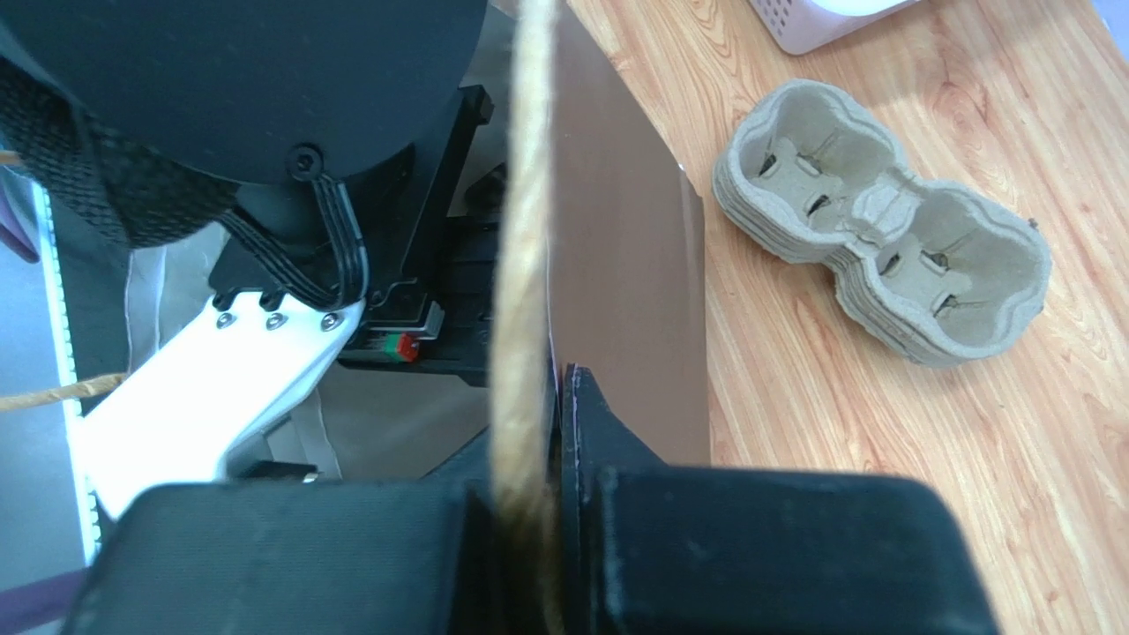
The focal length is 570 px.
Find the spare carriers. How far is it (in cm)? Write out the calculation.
Location: (881, 251)
Edges: (738, 128), (1024, 330)
Span in pixels = sqrt((1024 - 738)^2 + (330 - 128)^2) = 350 px
Actual span: about 21.3 cm
Depth = focal length * actual span / span in pixels = 570 * 21.3 / 350 = 34.7 cm
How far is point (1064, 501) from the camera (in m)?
0.398
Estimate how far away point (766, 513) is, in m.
0.033
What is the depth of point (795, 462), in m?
0.401
